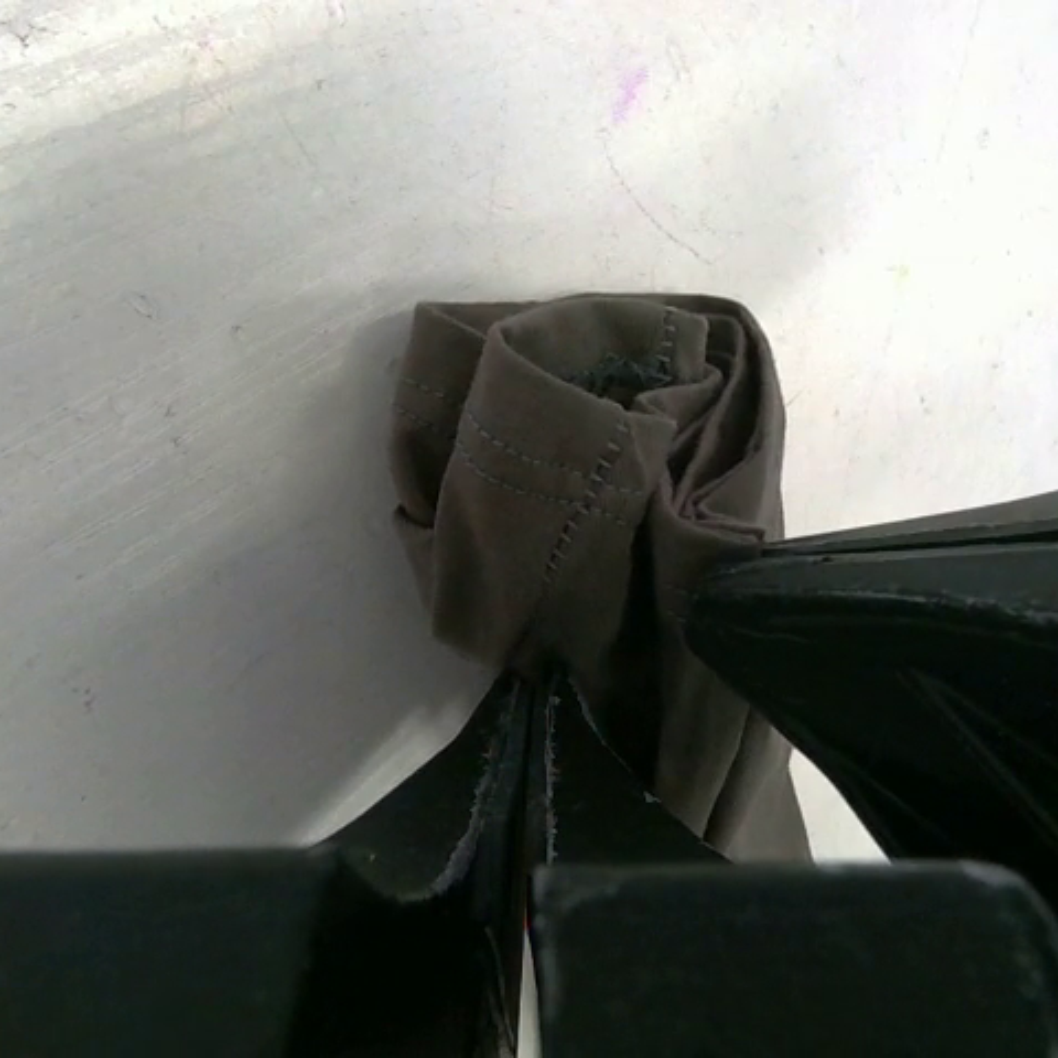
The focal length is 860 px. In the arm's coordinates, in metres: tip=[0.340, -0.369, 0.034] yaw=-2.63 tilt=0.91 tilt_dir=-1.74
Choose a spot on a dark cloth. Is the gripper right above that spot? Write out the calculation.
Dark cloth: pixel (587, 441)
Going straight down, the gripper lands at: (542, 678)
Error right in the image ≈ -0.010 m (measured in the arm's xy plane; from this camera angle, the point appears right of the landing spot)
Error up in the image ≈ 0.043 m
Image right, in the arm's axes = (cos(yaw), sin(yaw)) = (cos(-2.63), sin(-2.63)) = (-0.872, -0.490)
Image up, in the arm's axes = (-sin(yaw), cos(yaw)) = (0.490, -0.872)
Move = error right · image right + error up · image up = -0.010 · (-0.872, -0.490) + 0.043 · (0.490, -0.872) = (0.030, -0.033) m
Target = tip + move = (0.340, -0.369) + (0.030, -0.033) = (0.370, -0.402) m
Distance to move = √(0.030² + (-0.033)²) = 0.045 m
Lined up (within 0.02 m)? 0.045 ≥ 0.02, so no
